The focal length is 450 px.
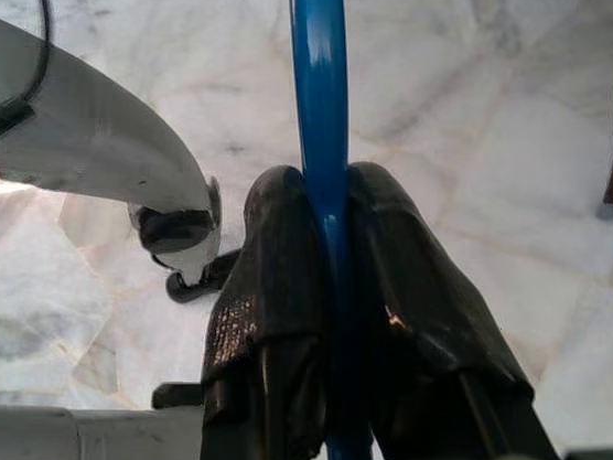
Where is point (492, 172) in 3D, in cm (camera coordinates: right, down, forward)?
(34.6, -10.7, 84.3)

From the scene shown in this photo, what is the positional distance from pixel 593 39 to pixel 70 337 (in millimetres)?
1191

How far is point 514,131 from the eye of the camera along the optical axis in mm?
869

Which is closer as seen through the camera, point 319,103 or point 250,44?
point 319,103

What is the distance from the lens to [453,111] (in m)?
0.891

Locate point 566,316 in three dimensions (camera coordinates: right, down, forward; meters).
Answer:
(0.419, 0.139, 0.728)

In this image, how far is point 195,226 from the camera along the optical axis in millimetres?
472

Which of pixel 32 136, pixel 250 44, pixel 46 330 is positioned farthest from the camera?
pixel 250 44

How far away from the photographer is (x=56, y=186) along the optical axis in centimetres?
32.6

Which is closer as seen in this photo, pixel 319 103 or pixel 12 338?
pixel 319 103

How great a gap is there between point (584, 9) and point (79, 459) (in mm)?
1144

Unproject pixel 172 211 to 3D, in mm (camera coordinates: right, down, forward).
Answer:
(-136, -19, 445)

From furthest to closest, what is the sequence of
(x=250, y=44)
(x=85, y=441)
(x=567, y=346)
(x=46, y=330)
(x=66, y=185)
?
(x=250, y=44) > (x=46, y=330) > (x=567, y=346) > (x=66, y=185) > (x=85, y=441)

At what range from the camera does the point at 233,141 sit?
0.921 m

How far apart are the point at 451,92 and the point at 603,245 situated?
39.5cm

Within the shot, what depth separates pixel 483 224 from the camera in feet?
2.640

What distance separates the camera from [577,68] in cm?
90.1

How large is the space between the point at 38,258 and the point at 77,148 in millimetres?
743

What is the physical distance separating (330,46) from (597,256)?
841 millimetres

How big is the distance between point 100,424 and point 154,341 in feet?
1.943

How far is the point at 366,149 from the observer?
2.891ft

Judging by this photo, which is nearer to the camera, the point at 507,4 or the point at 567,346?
the point at 567,346

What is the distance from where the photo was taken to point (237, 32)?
1026 mm
